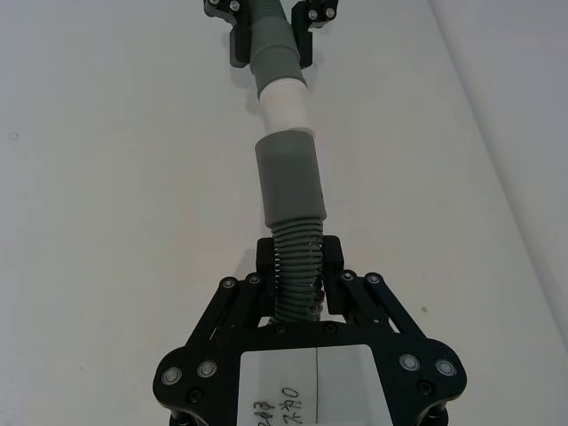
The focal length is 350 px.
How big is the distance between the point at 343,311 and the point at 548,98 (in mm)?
372

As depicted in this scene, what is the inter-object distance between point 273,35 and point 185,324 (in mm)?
176

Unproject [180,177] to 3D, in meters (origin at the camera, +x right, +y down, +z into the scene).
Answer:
(-0.076, -0.026, 0.250)

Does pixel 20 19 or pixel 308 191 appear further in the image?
pixel 20 19

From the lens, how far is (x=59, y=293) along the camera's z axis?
0.20 m

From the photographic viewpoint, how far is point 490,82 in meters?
0.40

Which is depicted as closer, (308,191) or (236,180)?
(308,191)

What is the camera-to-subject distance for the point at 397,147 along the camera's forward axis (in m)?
0.34

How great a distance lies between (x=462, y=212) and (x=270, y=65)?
0.24 metres

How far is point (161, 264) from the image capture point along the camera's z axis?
0.23 meters

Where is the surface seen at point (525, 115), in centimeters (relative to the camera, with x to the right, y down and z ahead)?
(26.2, -10.6, 37.7)

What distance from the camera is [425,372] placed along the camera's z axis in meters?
0.10

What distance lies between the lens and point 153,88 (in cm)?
27.2

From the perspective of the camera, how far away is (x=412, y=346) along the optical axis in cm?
11.1

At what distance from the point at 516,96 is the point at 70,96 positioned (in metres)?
0.44

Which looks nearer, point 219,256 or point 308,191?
point 308,191

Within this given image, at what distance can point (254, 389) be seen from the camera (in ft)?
0.32

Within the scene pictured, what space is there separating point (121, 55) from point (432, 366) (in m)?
0.30

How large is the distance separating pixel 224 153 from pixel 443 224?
0.21 meters

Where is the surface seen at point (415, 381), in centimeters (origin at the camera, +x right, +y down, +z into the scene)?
(3.8, 4.9, 10.1)

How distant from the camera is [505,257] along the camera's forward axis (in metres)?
0.33

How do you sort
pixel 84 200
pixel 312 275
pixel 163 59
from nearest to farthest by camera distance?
pixel 312 275, pixel 84 200, pixel 163 59

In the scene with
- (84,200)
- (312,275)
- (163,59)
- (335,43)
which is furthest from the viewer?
(335,43)
